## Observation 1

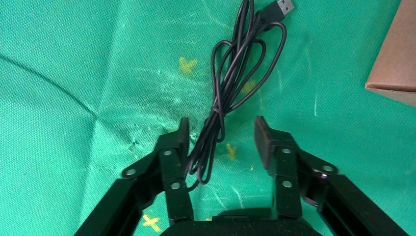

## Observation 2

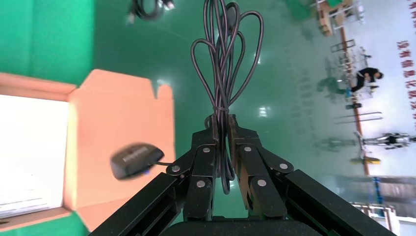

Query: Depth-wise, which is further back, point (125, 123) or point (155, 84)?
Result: point (155, 84)
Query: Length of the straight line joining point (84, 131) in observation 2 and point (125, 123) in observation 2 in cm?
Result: 8.4
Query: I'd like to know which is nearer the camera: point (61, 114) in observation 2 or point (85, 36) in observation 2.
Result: point (61, 114) in observation 2
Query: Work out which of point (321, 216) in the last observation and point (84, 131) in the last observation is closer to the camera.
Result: point (321, 216) in the last observation
